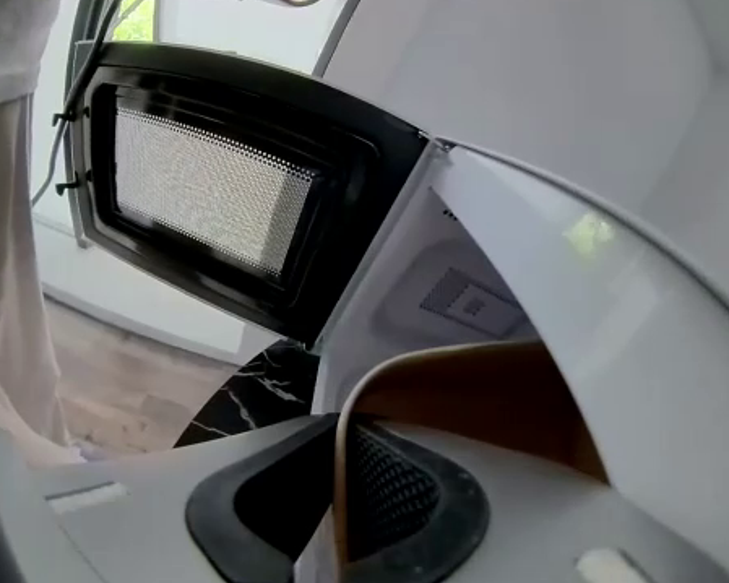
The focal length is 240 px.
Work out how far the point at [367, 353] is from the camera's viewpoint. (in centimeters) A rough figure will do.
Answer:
Roughly 24 cm from the viewpoint.
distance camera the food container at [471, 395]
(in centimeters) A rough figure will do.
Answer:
13 cm from the camera.
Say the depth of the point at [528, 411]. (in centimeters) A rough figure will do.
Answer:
13 cm, roughly.
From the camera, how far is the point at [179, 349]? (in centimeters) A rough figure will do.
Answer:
Looks like 78 cm.
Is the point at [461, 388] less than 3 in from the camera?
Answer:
no
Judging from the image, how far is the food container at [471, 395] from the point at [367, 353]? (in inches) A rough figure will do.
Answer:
I get 5 in.
